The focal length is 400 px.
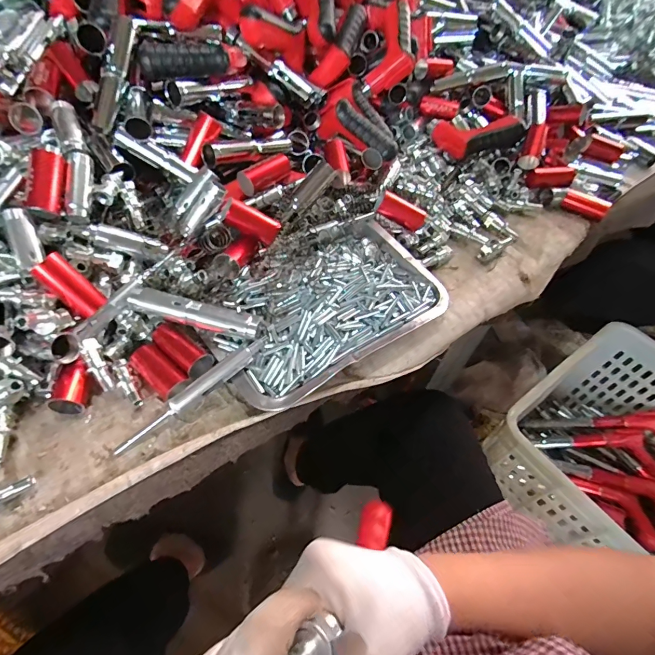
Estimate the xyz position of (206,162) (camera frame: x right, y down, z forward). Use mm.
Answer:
(-146, -199, 476)

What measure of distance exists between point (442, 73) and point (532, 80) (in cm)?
16.1

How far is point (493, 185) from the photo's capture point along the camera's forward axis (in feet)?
1.964

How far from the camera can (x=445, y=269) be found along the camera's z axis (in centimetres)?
51.8

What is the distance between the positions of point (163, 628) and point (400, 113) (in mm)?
840

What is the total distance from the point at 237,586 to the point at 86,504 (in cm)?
60.7

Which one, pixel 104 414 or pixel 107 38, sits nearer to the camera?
pixel 104 414

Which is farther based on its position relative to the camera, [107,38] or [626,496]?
[626,496]

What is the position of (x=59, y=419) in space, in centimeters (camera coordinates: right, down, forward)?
(-25.0, 8.6, 37.0)

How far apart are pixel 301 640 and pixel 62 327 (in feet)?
1.076

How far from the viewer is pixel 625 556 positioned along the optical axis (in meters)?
0.305

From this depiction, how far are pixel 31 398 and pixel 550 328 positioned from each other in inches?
47.82

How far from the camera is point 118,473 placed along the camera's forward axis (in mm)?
340

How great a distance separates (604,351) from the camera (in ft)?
2.973

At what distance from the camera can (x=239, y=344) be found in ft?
1.298

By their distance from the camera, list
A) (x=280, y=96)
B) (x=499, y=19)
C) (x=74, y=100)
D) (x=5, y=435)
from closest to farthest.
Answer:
(x=5, y=435)
(x=74, y=100)
(x=280, y=96)
(x=499, y=19)

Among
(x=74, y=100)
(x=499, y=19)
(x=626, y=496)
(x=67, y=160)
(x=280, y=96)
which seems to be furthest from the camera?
(x=626, y=496)

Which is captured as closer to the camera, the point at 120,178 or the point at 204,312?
the point at 204,312

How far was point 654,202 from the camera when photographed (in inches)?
27.19

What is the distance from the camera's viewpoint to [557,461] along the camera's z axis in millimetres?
937

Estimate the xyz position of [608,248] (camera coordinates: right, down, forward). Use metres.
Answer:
(0.629, -0.177, 0.885)

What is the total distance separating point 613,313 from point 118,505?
114.4 centimetres

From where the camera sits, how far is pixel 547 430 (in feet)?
3.247
